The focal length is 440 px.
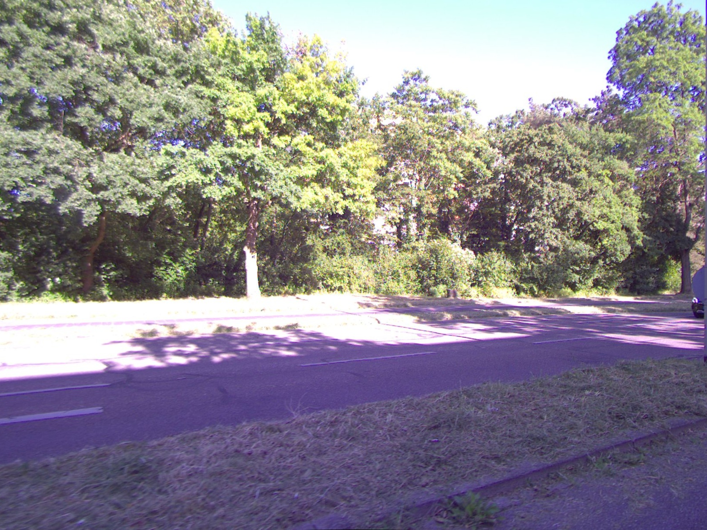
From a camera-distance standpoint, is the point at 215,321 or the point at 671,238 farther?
the point at 671,238

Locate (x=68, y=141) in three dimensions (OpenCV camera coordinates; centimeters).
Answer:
(-925, -385, 1429)

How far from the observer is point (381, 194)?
110 ft

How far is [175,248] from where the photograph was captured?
2586cm

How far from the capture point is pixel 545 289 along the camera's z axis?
1162 inches

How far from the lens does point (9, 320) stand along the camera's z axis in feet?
41.7

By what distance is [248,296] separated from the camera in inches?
786

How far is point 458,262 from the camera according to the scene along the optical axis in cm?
2968

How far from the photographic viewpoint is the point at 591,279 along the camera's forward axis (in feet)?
112

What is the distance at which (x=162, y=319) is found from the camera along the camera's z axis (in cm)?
1355

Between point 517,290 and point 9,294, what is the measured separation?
28201mm

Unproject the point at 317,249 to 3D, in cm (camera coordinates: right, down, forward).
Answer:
(-234, -96, 2862)

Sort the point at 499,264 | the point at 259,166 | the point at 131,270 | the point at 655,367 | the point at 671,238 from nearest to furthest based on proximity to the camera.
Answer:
the point at 655,367, the point at 259,166, the point at 131,270, the point at 499,264, the point at 671,238

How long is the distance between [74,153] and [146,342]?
9.59 m

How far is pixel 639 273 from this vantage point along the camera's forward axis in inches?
1399

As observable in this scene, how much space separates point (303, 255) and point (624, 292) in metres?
23.2

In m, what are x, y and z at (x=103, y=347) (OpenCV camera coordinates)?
(-5.16, 1.63, 9.03)

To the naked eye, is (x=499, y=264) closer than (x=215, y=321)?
No

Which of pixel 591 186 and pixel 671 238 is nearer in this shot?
pixel 591 186

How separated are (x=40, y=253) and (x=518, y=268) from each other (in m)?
27.8

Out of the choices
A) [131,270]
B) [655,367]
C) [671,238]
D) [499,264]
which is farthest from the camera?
[671,238]

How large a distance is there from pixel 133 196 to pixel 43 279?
7.54 m

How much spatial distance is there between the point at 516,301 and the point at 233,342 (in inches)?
685
